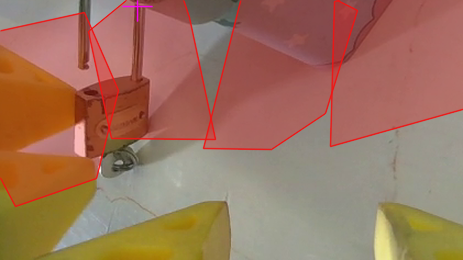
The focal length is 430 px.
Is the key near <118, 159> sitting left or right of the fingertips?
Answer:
left
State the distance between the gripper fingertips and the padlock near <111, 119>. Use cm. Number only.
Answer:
10.4
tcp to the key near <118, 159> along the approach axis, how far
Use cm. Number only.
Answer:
7.3
